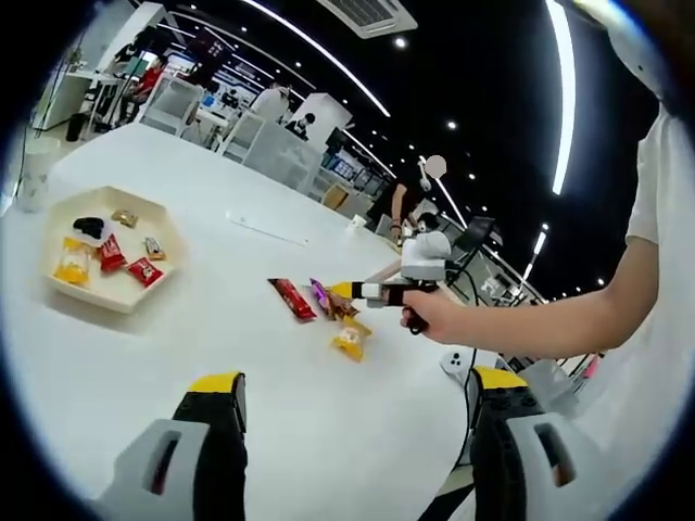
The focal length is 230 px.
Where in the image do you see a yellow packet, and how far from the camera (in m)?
(352, 341), 0.329 m

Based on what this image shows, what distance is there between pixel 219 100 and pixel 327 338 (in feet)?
20.881

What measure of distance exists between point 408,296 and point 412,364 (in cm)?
18.5

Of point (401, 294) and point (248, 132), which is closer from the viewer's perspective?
point (401, 294)

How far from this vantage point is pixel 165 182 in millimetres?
341

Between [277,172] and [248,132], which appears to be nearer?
[277,172]

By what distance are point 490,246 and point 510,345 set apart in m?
5.852

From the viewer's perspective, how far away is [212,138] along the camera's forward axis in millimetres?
1874

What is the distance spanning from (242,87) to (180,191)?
613.1 cm

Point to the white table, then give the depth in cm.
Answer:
(327,433), 18.7 cm

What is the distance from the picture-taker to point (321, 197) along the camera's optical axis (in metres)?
3.192

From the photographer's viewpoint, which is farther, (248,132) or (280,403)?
(248,132)

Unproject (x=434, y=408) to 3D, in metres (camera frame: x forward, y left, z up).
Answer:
(0.329, -0.143, -0.251)

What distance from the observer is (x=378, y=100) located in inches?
138.93

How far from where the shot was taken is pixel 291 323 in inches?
11.98

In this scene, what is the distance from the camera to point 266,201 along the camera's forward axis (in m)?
0.679

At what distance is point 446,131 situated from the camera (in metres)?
3.534

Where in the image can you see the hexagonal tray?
[108,300]

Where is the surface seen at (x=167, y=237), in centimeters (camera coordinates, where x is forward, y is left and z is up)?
(22.3, 24.1, 3.8)

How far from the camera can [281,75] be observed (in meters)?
4.047
